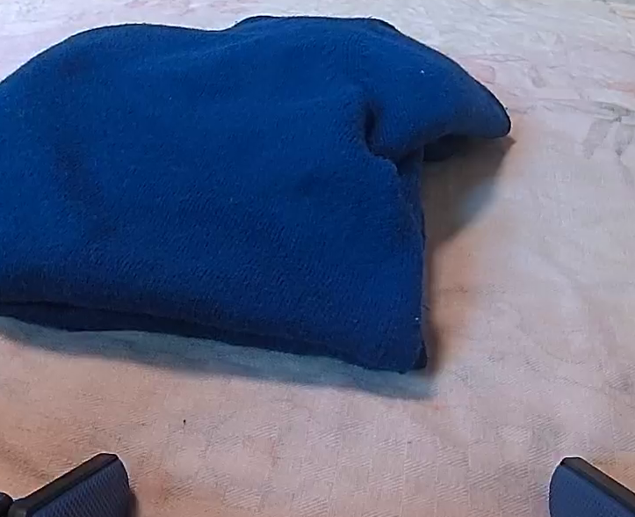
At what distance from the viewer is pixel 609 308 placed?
194mm

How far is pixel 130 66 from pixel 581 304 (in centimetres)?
21.0

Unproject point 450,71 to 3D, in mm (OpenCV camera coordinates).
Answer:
(53, -77, 257)

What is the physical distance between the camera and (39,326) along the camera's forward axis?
0.188 metres

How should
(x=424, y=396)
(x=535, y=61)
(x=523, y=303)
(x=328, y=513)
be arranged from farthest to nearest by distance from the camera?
(x=535, y=61)
(x=523, y=303)
(x=424, y=396)
(x=328, y=513)

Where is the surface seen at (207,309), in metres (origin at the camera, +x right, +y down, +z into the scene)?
(-0.029, 0.013, 0.172)

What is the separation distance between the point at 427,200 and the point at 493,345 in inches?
3.33

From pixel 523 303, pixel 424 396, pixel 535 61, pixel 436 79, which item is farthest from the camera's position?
pixel 535 61

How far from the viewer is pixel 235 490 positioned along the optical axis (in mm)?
141

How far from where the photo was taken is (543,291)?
201 mm

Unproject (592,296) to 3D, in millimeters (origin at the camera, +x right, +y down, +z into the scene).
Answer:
(89, 11, 198)

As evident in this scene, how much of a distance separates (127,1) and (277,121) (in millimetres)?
449

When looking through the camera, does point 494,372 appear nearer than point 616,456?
No

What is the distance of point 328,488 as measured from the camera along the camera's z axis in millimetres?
141

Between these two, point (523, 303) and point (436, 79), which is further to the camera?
point (436, 79)

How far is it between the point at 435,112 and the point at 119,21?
384 millimetres

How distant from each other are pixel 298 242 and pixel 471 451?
0.074 meters

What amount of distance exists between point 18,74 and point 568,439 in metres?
0.264

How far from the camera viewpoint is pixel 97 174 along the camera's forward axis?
207 millimetres

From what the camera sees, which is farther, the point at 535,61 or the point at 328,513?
the point at 535,61

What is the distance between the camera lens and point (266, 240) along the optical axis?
0.601ft

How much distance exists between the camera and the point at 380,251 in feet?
0.585

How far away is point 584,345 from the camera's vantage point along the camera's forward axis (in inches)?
7.07
